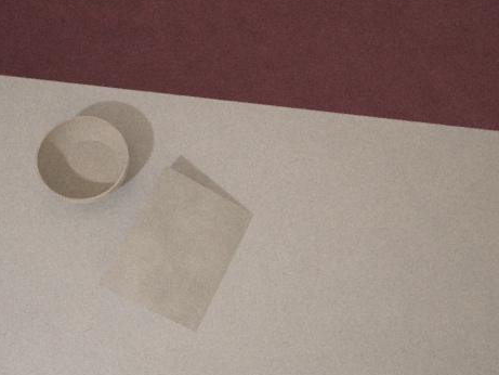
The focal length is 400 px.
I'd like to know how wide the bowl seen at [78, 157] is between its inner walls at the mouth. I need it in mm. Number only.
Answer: 85
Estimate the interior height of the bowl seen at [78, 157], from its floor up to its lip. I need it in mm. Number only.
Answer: 27
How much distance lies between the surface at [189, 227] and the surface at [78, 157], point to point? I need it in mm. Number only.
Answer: 141
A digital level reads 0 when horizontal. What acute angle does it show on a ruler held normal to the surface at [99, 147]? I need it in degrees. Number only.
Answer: 89
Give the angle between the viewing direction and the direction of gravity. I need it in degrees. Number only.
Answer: 17
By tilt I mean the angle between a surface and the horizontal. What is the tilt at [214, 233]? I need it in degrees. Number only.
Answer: 11
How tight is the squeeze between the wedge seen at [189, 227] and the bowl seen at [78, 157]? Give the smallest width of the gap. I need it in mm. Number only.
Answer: 29
